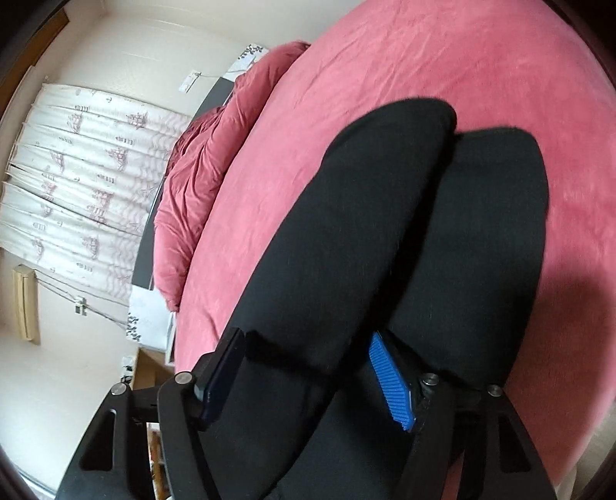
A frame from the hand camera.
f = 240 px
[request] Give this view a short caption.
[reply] A robot gripper reaching toward folded dark clothing on a bed.
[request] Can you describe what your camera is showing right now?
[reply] A folded black garment lies on a pink-covered bed in front of my gripper, with a bunched pink cover, pale walls and a light patterned curtain in the tilted background.
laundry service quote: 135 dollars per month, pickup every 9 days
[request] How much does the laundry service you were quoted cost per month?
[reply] 135 dollars
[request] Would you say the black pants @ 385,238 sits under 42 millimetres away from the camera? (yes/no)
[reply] no
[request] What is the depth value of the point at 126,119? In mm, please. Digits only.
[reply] 1237
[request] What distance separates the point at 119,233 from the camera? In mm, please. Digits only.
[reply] 1504
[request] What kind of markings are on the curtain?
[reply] It has scattered reddish-purple printed motifs on a whitish background.
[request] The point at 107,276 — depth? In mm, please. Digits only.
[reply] 1538
